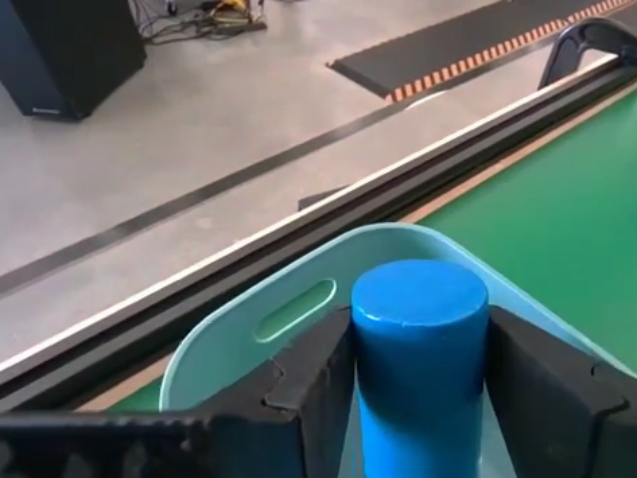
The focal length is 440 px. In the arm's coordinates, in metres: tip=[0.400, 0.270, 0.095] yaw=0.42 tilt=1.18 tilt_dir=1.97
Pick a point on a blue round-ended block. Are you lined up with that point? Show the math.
Blue round-ended block: at (419, 296)
Going straight down, the gripper lands at: (419, 322)
Offset right in the picture ≈ -0.003 m
Offset up in the picture ≈ -0.006 m, after correcting for the viewing angle (in raw pixels, the point is above the landing spot)
Picture right, in the arm's axes = (cos(yaw), sin(yaw)) = (cos(0.42), sin(0.42)) = (0.913, 0.408)
Picture up, in the arm's axes = (-sin(yaw), cos(yaw)) = (-0.408, 0.913)
Move = offset right × picture right + offset up × picture up = -0.003 × (0.913, 0.408) + (-0.006) × (-0.408, 0.913) = (0.000, -0.007) m
Goal = tip + move = (0.400, 0.270) + (0.000, -0.007) = (0.400, 0.263) m
Distance to move = √(0.000² + (-0.007)²) = 0.007 m
Lined up (within 0.02 m)? 0.007 < 0.02, so yes
